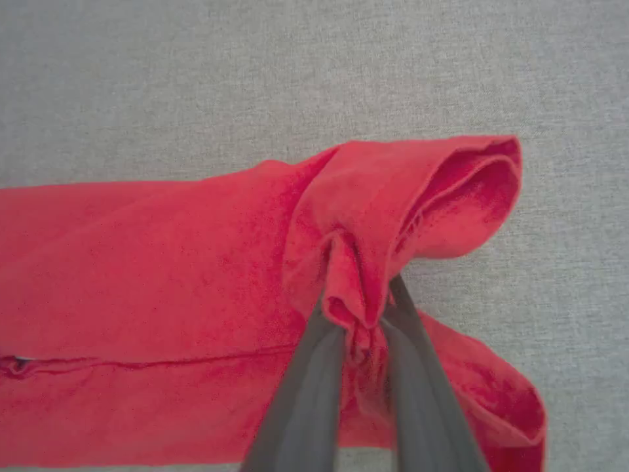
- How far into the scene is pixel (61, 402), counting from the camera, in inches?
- Close to 6.5 in.
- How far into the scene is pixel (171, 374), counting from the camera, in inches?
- Close to 6.3 in.
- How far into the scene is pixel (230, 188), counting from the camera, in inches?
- Close to 6.5 in.
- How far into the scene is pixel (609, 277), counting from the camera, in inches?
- Close to 5.0 in.
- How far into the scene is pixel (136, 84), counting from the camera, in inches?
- Close to 8.1 in.
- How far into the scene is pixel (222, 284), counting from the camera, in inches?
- Close to 6.3 in.
